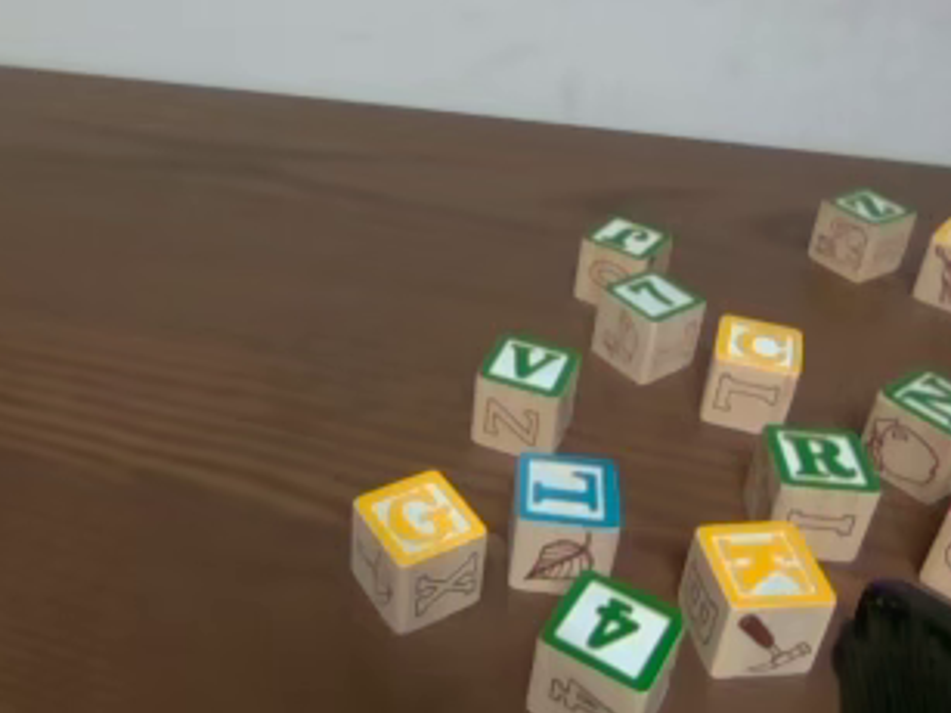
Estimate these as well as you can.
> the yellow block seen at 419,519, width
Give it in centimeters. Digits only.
2.8
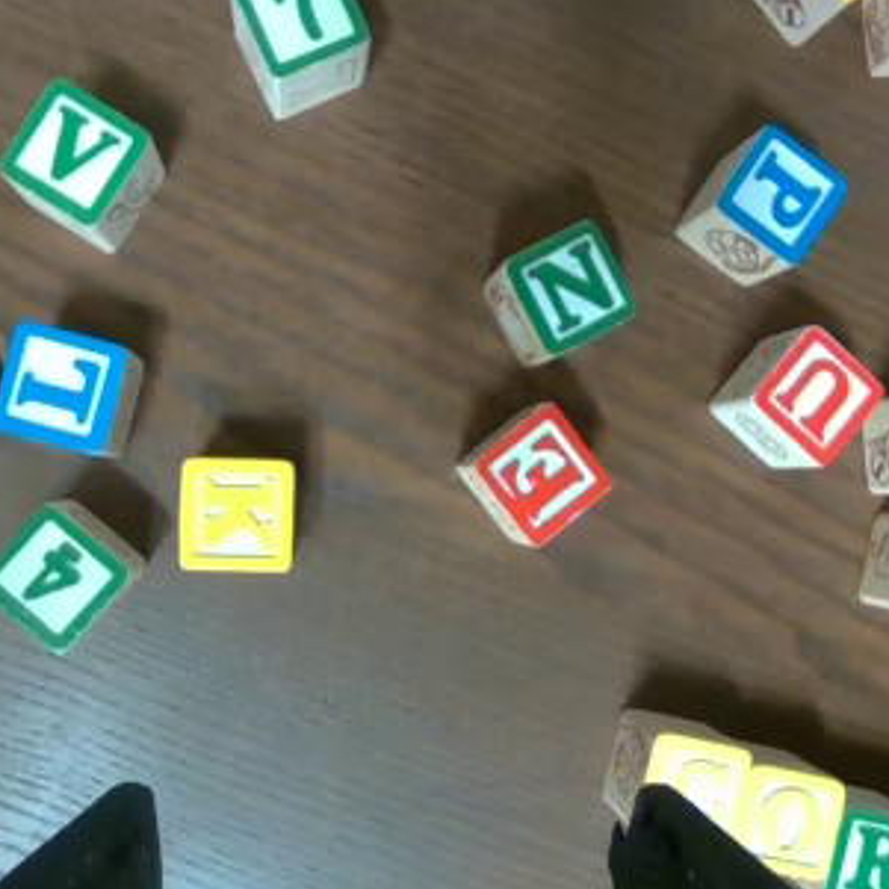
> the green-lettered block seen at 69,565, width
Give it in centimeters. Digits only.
3.0
